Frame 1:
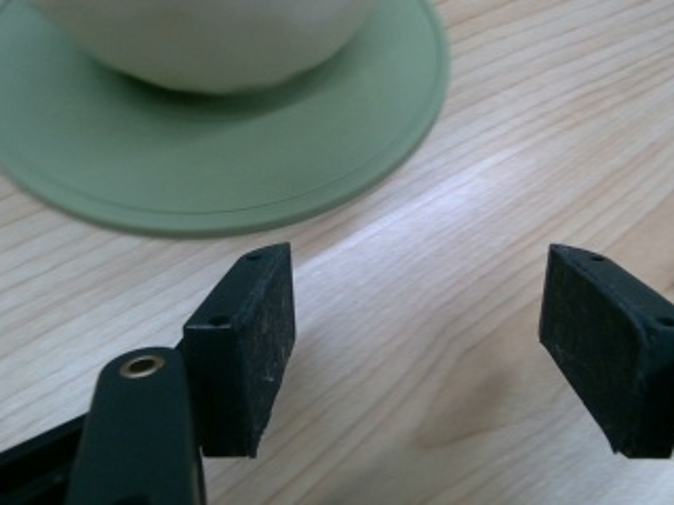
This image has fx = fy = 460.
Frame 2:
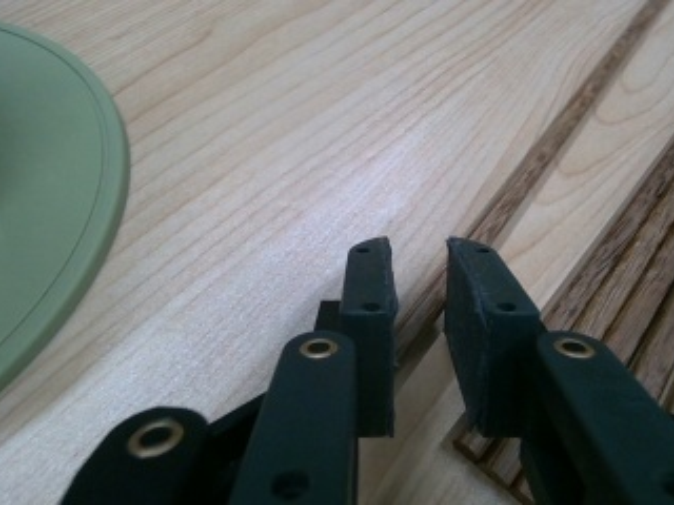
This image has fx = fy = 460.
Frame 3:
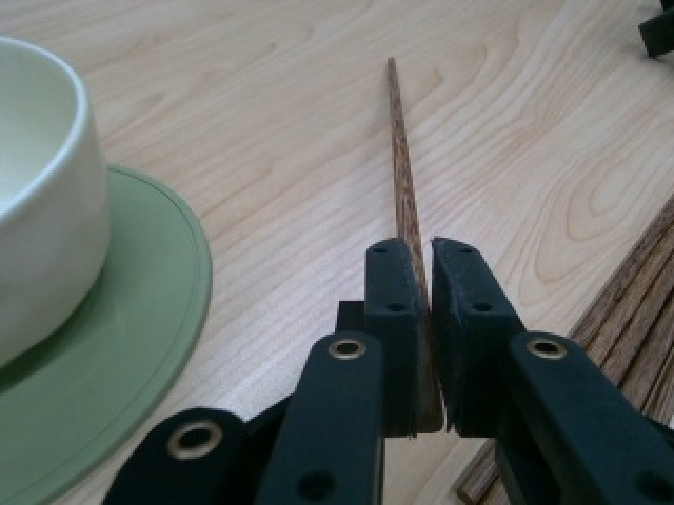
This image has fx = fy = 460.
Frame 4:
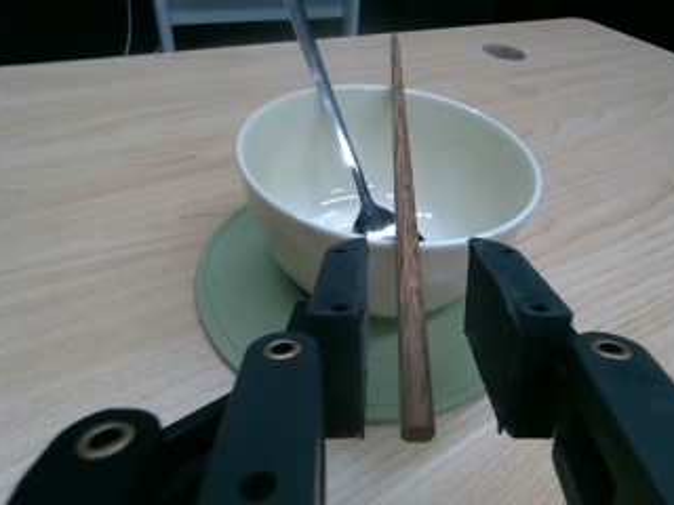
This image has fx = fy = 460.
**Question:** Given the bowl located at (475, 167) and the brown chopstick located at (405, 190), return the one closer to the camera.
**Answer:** brown chopstick

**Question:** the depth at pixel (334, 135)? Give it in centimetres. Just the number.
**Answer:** 22.8

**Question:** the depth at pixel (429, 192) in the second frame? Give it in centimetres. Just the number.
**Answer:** 13.3

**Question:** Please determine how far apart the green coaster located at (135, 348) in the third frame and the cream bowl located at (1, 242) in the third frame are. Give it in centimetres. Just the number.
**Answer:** 6.2

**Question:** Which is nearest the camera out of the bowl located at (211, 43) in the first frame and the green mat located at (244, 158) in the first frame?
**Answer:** bowl

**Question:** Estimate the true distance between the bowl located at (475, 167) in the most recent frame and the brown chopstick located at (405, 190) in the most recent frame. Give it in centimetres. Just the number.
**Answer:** 9.0

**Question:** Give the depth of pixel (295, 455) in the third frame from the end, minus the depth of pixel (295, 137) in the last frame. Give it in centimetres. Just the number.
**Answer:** -16.5

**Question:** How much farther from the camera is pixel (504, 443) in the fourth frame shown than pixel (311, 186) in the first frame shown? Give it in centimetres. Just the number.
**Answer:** 3.3

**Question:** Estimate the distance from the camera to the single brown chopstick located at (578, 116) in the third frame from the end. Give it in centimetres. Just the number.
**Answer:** 14.9

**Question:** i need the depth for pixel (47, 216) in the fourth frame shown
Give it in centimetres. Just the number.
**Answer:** 24.5

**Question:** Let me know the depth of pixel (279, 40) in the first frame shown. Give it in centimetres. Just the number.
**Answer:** 11.4

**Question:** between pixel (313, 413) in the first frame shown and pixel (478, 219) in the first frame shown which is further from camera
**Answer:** pixel (478, 219) in the first frame shown

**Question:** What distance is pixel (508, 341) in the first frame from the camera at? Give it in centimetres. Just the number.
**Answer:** 11.5

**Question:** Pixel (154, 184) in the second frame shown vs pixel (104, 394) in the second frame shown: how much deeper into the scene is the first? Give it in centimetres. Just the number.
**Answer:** 3.0

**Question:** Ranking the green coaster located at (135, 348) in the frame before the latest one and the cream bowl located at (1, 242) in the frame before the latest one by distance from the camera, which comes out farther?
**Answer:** green coaster

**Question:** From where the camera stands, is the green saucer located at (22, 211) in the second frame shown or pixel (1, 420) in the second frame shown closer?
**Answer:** pixel (1, 420) in the second frame shown

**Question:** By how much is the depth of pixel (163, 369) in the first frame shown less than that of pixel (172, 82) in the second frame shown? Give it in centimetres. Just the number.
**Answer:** 9.0

